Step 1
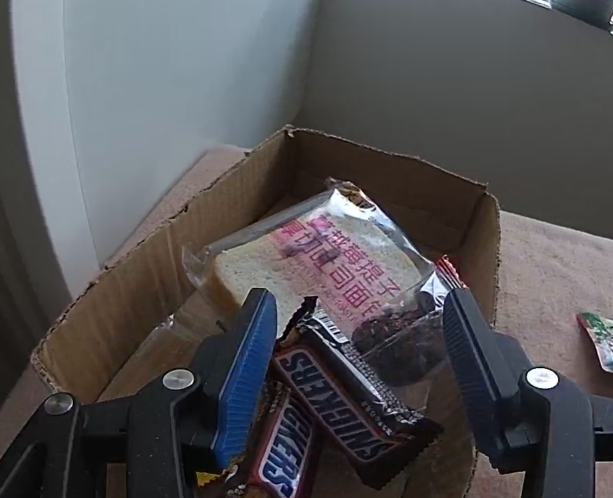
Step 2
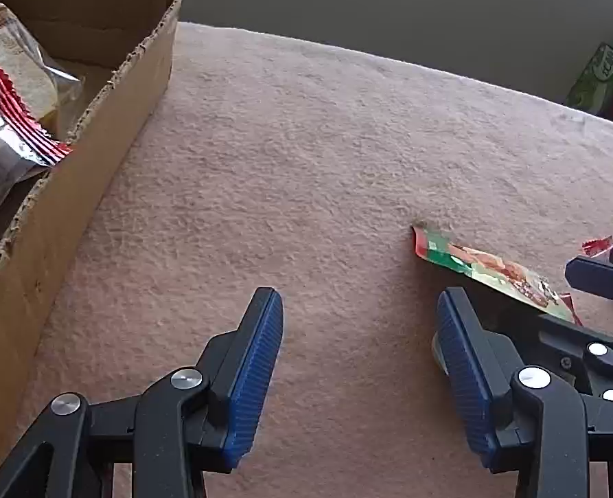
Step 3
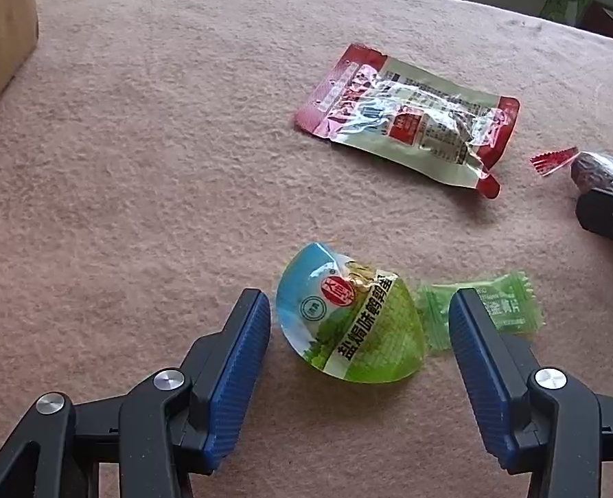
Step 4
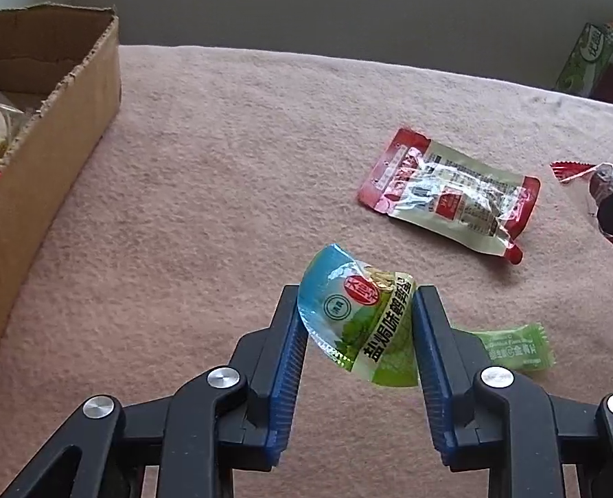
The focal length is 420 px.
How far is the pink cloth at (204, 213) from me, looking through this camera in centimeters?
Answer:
20.5 cm, roughly.
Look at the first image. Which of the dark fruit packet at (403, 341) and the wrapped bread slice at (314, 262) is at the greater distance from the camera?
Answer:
The wrapped bread slice, it's more distant.
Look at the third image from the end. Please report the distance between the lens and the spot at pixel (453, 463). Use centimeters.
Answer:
14.3 cm.
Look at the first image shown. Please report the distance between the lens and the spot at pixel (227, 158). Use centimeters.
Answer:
The camera is 39.1 cm from the spot at pixel (227, 158).
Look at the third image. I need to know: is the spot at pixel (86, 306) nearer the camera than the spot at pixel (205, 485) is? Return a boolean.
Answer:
false
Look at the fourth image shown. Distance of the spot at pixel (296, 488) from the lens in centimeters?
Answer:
About 13.3 cm.
